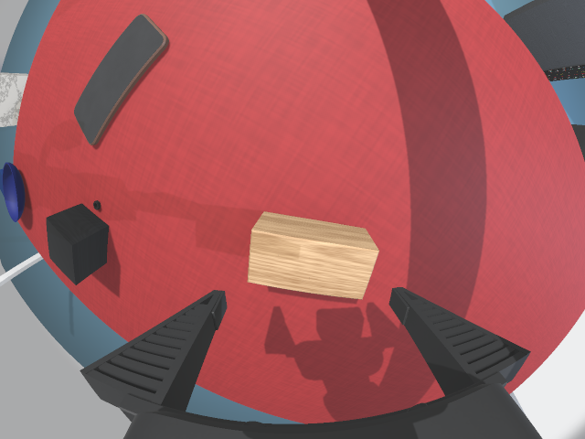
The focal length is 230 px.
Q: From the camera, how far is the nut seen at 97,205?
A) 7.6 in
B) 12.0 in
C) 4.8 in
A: A) 7.6 in
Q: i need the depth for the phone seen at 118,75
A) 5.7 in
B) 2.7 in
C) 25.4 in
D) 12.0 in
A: A) 5.7 in
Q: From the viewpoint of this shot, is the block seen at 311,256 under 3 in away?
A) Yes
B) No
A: B) No
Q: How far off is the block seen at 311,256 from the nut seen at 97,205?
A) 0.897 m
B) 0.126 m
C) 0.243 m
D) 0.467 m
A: C) 0.243 m
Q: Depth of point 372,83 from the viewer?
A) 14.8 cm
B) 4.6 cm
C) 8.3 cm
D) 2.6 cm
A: A) 14.8 cm
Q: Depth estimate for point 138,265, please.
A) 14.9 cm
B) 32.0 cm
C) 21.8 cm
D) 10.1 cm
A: C) 21.8 cm
